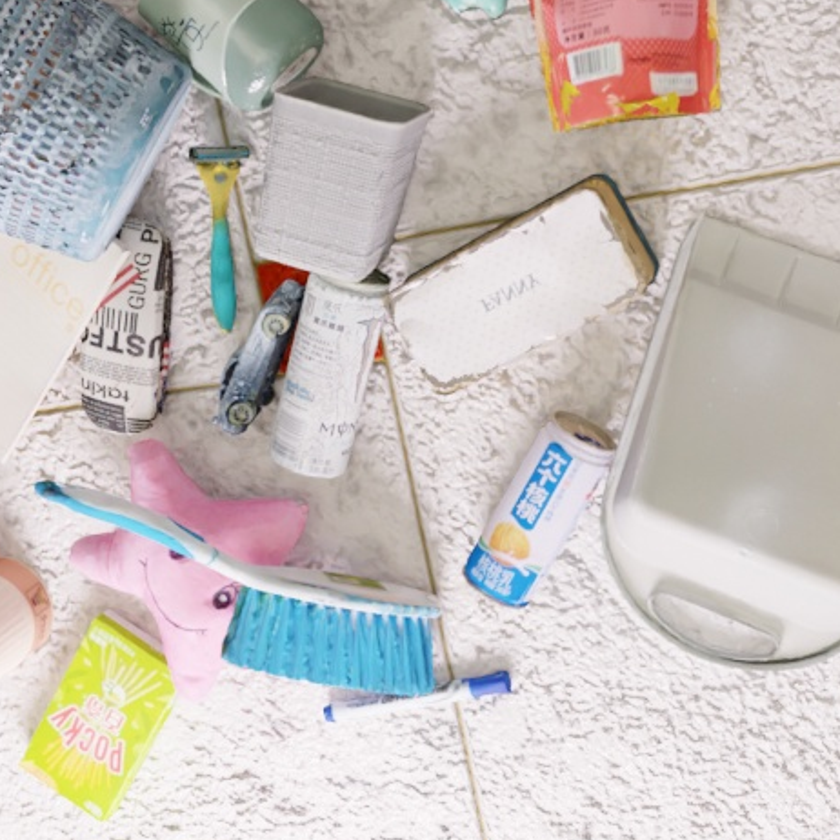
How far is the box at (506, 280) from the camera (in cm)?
111.1
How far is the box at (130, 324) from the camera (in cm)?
121.1
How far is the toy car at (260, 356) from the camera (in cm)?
118.3
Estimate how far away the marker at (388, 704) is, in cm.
122.8
